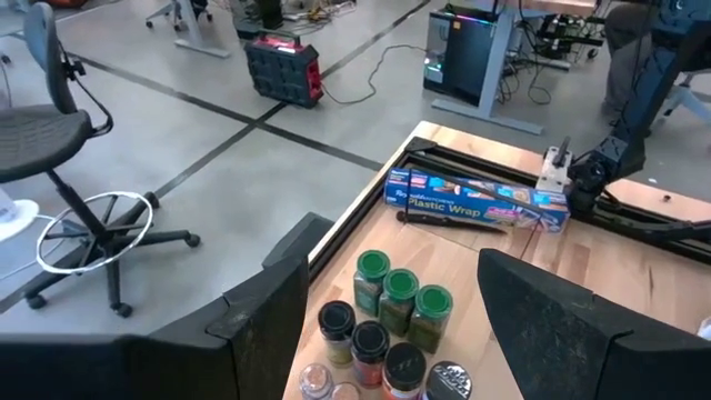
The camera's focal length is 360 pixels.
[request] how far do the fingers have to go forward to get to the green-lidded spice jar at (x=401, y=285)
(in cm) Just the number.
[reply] 29.3
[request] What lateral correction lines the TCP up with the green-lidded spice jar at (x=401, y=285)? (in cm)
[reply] right 4.4
